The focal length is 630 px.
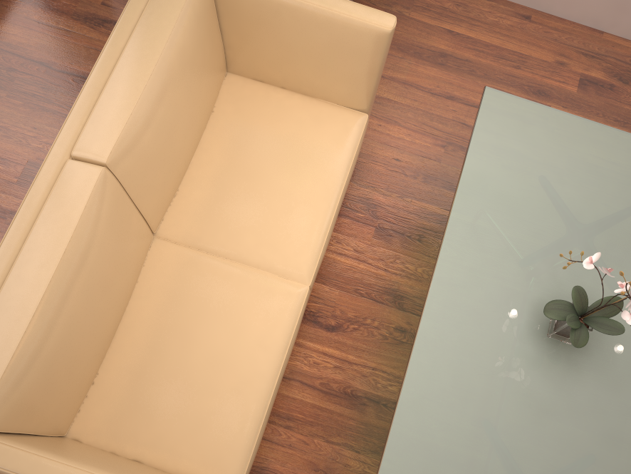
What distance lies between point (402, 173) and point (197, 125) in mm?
1015

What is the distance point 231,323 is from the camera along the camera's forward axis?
6.98 ft

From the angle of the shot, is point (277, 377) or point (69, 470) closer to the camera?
point (69, 470)

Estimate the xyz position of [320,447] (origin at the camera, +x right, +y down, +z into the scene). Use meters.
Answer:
(0.02, 0.82, 2.39)

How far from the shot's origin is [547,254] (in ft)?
7.16

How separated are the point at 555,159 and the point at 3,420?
6.57 feet

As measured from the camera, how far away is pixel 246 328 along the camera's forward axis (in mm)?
2127

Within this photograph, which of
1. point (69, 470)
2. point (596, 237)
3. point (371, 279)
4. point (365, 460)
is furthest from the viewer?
point (371, 279)

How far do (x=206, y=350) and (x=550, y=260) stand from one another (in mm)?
1219

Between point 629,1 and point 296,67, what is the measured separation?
1.79 m

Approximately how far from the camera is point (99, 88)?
6.63ft

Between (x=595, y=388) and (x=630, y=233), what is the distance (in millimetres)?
597

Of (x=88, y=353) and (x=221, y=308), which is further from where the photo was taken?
(x=221, y=308)

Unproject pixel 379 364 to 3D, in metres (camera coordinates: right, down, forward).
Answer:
(0.27, 0.52, 2.54)

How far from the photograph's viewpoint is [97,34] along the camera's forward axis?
10.1ft

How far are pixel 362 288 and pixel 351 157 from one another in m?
0.57

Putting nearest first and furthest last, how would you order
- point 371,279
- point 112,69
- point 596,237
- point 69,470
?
point 69,470 → point 112,69 → point 596,237 → point 371,279

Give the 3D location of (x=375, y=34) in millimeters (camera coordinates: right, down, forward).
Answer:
(206, -683, 2239)

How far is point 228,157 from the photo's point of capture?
240cm

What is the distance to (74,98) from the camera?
2.93m

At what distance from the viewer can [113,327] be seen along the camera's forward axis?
205 centimetres

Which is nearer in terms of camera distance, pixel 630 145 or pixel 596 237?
pixel 596 237

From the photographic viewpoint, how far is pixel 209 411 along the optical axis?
78.8 inches
